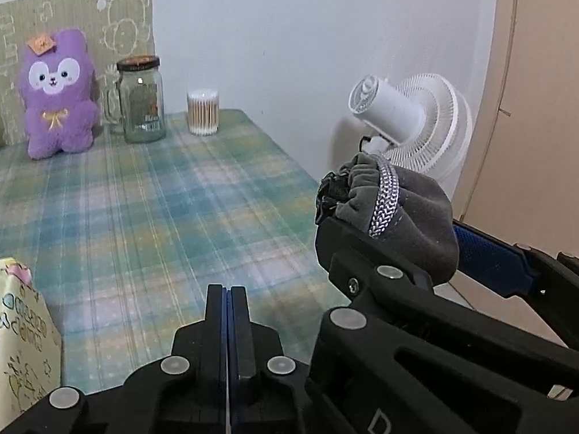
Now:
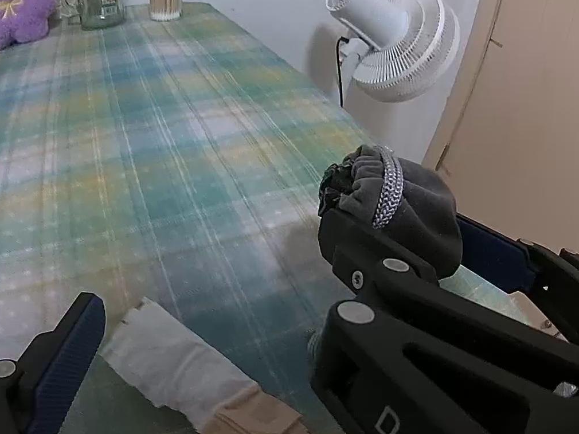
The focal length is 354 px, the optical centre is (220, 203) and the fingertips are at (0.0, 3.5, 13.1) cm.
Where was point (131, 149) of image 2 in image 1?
[204, 296]
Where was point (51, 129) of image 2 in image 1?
[126, 269]
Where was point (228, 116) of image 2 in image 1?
[280, 259]
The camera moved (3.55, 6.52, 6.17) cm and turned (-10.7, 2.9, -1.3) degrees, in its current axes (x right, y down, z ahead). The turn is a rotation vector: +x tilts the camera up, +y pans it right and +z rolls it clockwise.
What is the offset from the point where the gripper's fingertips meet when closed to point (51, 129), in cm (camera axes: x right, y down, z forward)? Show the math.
Same point in image 1: (126, 269)
Lens distortion: too large to triangulate
Estimated depth ≈ 27.9 cm
Right of the camera ≈ -14.7 cm
Down from the camera ≈ -6.5 cm
Offset = (right, down, depth) - fingertips = (-14.7, -6.5, 27.9) - (0.0, 3.5, 13.1) = (-14.7, -10.0, 14.8) cm
Between the fingers? no
